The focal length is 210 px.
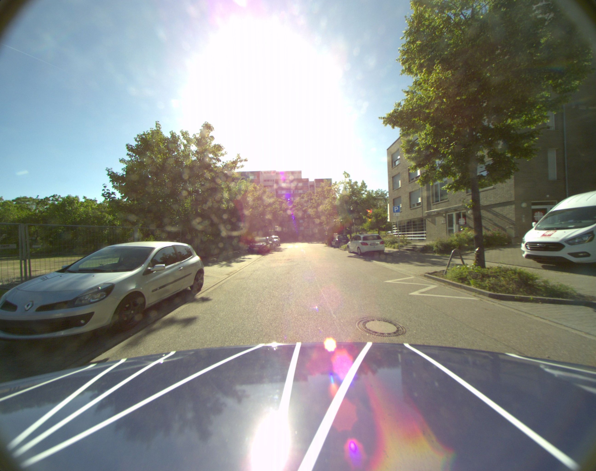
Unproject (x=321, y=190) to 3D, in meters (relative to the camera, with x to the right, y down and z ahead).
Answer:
(3.78, -7.93, 35.02)

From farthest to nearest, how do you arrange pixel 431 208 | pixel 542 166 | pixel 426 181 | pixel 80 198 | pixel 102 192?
pixel 80 198 → pixel 431 208 → pixel 542 166 → pixel 102 192 → pixel 426 181

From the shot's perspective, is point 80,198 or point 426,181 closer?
point 426,181

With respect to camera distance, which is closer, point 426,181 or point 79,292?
point 79,292

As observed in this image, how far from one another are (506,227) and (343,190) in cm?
1130

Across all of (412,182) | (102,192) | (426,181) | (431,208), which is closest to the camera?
(426,181)

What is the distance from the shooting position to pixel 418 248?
15280 mm

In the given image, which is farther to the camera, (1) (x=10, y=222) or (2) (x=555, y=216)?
(1) (x=10, y=222)

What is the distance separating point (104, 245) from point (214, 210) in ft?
90.3

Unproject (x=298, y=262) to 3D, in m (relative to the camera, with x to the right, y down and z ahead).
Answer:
(-0.02, 1.49, 12.51)

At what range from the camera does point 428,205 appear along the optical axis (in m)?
19.7

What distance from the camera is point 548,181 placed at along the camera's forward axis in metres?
12.0

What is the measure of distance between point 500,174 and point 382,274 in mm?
4836

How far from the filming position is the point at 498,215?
12934 mm

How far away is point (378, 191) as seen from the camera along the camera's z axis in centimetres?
6561

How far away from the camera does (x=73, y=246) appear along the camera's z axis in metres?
31.7

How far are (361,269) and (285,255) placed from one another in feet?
29.7

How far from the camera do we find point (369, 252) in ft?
47.6

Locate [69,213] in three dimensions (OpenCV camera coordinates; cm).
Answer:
(-3289, -345, 2995)

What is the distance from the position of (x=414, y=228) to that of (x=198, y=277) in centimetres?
2369

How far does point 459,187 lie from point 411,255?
669cm

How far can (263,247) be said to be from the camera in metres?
19.4

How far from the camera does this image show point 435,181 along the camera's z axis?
7.51 m
